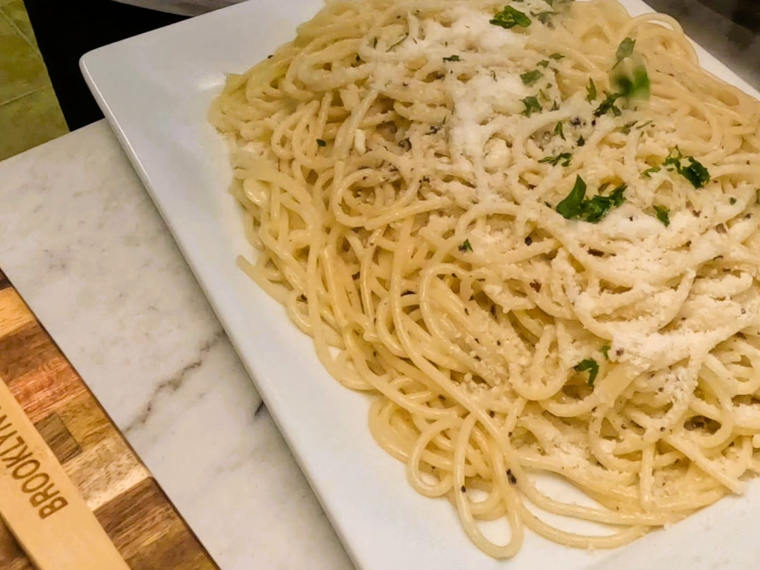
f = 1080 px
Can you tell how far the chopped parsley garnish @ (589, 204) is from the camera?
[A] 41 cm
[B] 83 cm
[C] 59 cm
A
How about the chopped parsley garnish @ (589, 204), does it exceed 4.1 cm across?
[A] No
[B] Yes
A
